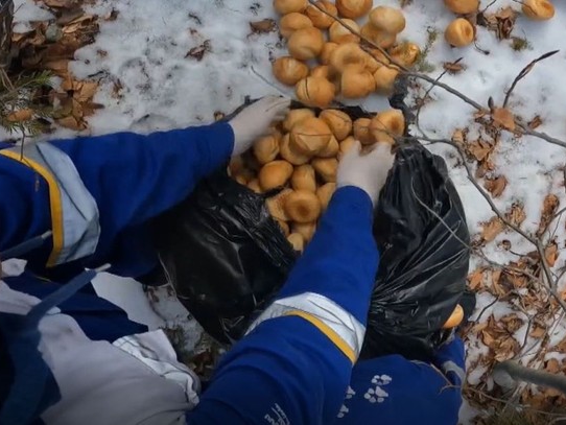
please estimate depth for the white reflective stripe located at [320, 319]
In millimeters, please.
1430 mm
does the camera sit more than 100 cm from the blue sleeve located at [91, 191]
Yes
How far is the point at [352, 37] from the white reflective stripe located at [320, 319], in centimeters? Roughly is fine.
73 cm
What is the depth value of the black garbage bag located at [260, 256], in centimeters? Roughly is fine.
178 cm
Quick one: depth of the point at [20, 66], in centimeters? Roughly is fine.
203 cm
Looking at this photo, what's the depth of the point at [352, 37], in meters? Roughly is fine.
1.92 m
